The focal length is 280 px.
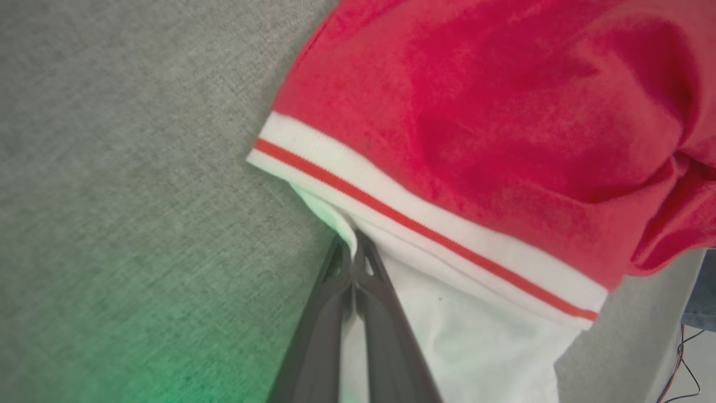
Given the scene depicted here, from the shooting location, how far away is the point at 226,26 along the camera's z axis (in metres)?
0.09

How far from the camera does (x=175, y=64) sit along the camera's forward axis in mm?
80

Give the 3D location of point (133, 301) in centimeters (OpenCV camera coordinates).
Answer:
(-6.0, 2.9, 7.2)

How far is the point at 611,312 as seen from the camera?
0.526 ft

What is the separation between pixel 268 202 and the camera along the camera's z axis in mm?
87

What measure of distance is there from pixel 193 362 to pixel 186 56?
0.297ft

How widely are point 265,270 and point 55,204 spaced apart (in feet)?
0.19

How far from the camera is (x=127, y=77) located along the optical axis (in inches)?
2.97

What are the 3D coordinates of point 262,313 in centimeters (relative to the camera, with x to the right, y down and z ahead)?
(-2.9, 3.8, 8.5)

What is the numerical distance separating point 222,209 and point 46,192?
4.3cm

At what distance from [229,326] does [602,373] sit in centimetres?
21.7

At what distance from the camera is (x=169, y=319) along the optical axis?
7.6 cm

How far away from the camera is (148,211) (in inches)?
2.93

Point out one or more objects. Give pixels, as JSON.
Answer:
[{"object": "thin cable", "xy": [695, 379]}]

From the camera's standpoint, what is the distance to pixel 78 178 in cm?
7.0
